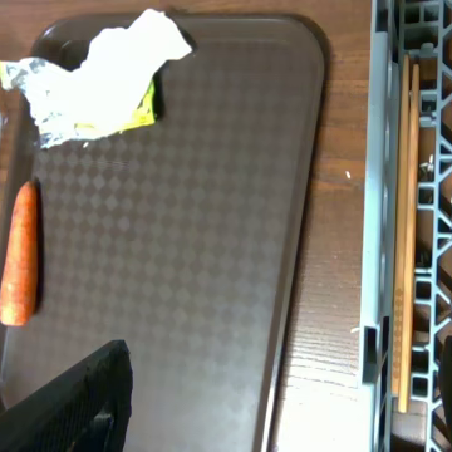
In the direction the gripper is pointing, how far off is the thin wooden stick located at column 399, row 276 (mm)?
168 millimeters in the pointing direction.
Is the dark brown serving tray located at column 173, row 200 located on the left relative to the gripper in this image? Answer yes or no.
yes
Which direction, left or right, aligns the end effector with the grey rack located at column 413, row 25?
Right, no doubt.
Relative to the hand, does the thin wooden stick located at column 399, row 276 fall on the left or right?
Right, I think.
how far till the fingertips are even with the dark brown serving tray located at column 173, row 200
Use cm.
26.5 centimeters along the approach axis.
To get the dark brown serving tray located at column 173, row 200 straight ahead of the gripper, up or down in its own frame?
Shift down.
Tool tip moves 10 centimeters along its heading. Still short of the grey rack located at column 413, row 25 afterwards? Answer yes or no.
yes
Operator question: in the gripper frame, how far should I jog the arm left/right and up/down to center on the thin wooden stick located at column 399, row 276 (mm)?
You'd move 77 millimeters to the right and 78 millimeters down.
